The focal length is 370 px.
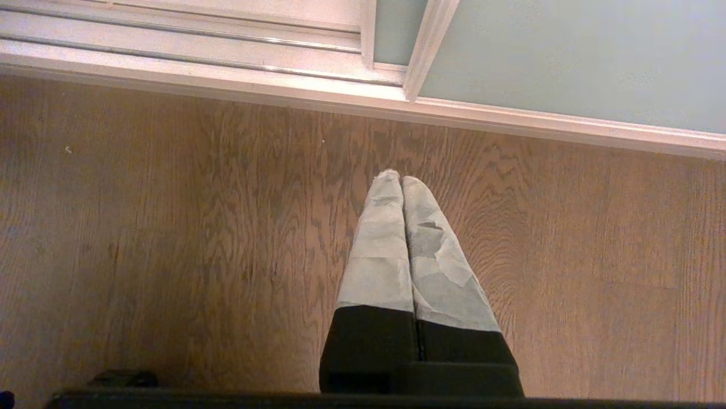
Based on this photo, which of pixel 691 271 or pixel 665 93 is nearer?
pixel 665 93

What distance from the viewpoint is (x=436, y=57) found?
1.243 feet

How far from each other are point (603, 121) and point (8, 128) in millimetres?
915

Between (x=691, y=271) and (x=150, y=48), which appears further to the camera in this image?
(x=691, y=271)

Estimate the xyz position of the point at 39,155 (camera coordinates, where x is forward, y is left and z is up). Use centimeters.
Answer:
(58.2, 52.7, 7.9)

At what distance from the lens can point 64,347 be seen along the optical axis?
0.578 metres

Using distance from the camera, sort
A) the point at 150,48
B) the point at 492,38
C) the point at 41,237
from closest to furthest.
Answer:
the point at 492,38, the point at 150,48, the point at 41,237

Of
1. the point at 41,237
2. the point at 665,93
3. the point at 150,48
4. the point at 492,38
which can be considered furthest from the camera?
the point at 41,237

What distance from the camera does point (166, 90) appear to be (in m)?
0.580

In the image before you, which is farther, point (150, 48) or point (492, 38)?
point (150, 48)

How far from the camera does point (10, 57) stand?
1.733ft

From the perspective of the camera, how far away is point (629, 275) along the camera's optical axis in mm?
613

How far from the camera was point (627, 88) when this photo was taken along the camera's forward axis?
1.328ft

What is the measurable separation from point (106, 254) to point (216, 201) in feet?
0.645

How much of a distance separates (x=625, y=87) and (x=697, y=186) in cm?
36.9

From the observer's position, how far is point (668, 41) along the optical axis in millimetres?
308

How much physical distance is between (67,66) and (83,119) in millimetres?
86

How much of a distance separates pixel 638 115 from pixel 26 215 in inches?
36.36

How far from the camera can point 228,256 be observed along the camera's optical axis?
1.929 ft

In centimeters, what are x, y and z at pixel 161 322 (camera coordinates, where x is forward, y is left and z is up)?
(58.3, 32.9, -18.9)

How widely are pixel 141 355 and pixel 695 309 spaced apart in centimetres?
92.8

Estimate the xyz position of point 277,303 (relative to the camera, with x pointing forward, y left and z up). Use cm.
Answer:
(58.9, 14.3, -15.9)

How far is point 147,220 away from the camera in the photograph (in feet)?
1.920
